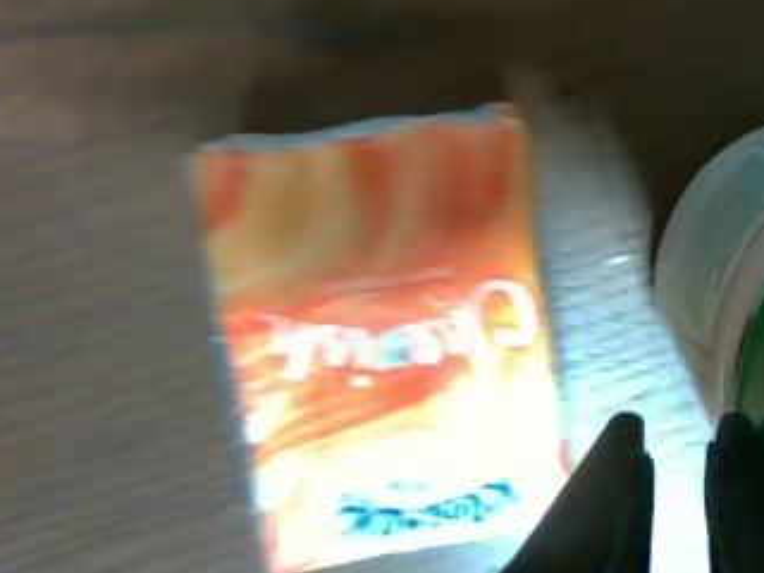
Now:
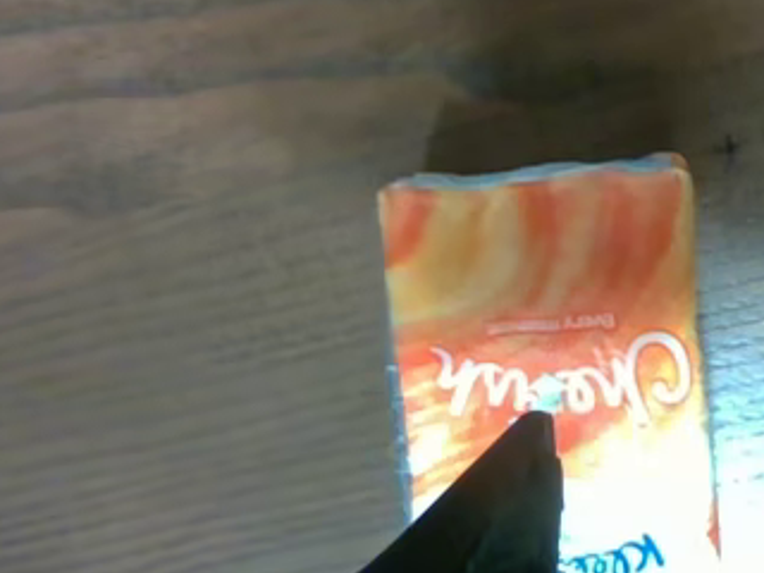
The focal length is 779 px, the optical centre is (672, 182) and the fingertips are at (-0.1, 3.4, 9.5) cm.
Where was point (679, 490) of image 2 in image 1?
[526, 431]
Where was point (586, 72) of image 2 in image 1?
[413, 22]
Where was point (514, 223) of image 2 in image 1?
[343, 181]
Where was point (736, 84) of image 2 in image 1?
[571, 31]
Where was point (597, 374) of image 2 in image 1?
[440, 326]
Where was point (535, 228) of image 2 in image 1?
[366, 184]
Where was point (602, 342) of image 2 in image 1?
[444, 294]
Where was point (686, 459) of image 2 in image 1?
[533, 400]
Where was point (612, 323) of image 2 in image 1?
[452, 274]
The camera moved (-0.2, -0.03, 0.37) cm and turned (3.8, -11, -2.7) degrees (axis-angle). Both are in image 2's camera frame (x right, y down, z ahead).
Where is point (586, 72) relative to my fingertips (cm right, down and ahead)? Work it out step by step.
Same point in image 1: (413, 22)
Lens distortion: small
Corrected for the turn = (413, 22) rotated by (-3.8, 11, 2.7) degrees = (579, 73)
Disparity in x = 579 - 586 = -7 px, too small to triangulate
Depth by eye ≈ 14.8 cm
Right of the camera = (x - centre x) * depth / focal length = (586 - 672) * 14.8 / 779 = -1.6 cm
Down from the camera = (y - centre y) * depth / focal length = (72 - 182) * 14.8 / 779 = -2.1 cm
Offset = (right, down, depth) - fingertips = (-1.6, -2.1, 14.8) - (-0.1, 3.4, 9.5) = (-1.5, -5.5, 5.3) cm
If I closed now, would that point be between the fingertips? no
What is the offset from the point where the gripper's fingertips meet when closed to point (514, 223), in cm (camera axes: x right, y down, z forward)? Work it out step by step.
Same point in image 1: (343, 181)
Lens distortion: small
Corrected for the turn = (343, 181) rotated by (-3.8, 11, 2.7) degrees = (507, 220)
Disparity in x = 507 - 514 = -7 px, too small to triangulate
Depth by eye ≈ 12.2 cm
Right of the camera = (x - centre x) * depth / focal length = (514 - 672) * 12.2 / 779 = -2.5 cm
Down from the camera = (y - centre y) * depth / focal length = (223 - 182) * 12.2 / 779 = 0.6 cm
Offset = (right, down, depth) - fingertips = (-2.5, 0.6, 12.2) - (-0.1, 3.4, 9.5) = (-2.4, -2.8, 2.7) cm
If I closed now, would that point be between the fingertips? no
